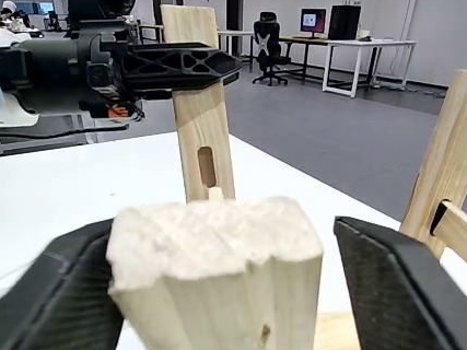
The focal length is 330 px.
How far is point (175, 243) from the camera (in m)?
0.076
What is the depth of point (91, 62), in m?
0.195
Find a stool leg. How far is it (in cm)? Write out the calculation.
Location: (238, 345)
Endpoints: (119, 308), (315, 325)
Span in the image = sqrt((315 - 119)**2 + (325 - 308)**2) = 197 px
Physical span ~ 5.1 cm
Depth = focal length * physical span / span in the image = 330 * 5.1 / 197 = 8.5 cm
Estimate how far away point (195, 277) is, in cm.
7.1
